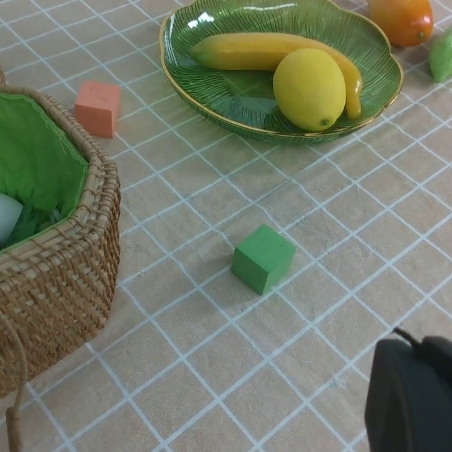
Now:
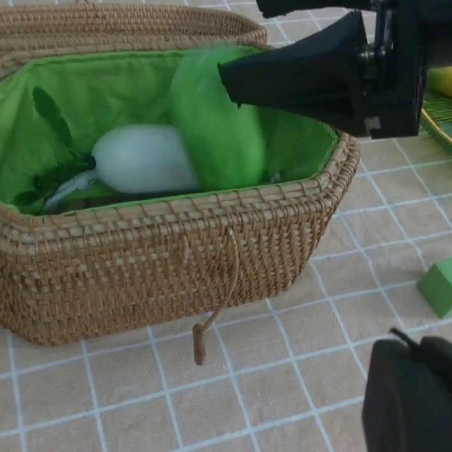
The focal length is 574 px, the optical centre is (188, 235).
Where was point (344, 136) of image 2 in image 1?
[93, 160]
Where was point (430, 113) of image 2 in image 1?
[200, 94]
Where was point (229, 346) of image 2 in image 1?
[57, 412]
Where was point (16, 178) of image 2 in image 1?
out of view
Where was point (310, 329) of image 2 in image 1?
[140, 355]
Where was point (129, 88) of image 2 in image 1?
out of view
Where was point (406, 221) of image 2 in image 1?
[206, 209]
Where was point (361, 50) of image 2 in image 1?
moved
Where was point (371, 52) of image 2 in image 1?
moved
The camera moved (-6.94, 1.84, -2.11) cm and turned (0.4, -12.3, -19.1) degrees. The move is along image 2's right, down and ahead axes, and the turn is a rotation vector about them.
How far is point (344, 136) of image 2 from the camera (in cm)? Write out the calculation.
Same point in image 1: (93, 160)
Lens distortion: small
With the camera's turn undone = (93, 160) rotated by (-0.4, 12.3, 19.1) degrees = (244, 158)
Disparity in x = 244 − 344 = -100 px
Pixels from centre = 244 − 188 = 56 px
Depth = (focal length × move right − pixels from centre × move ahead) ÷ disparity = (574 × (-6.94) − 56 × (-2.11)) ÷ (-100) = (-3983.56 − (-118.16)) ÷ (-100) = -3865.4 ÷ (-100) = 38.7 cm
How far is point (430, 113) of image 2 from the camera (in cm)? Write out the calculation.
Same point in image 1: (200, 94)
Lens distortion: small
With the camera's turn undone = (200, 94) rotated by (-0.4, 12.3, 19.1) degrees = (371, 126)
Disparity in x = 371 − 430 = -59 px
Pixels from centre = 371 − 188 = 183 px
Depth = (focal length × move right − pixels from centre × move ahead) ÷ disparity = (574 × (-6.94) − 183 × (-2.11)) ÷ (-59) = (-3983.56 − (-386.13)) ÷ (-59) = -3597.43 ÷ (-59) = 61.0 cm
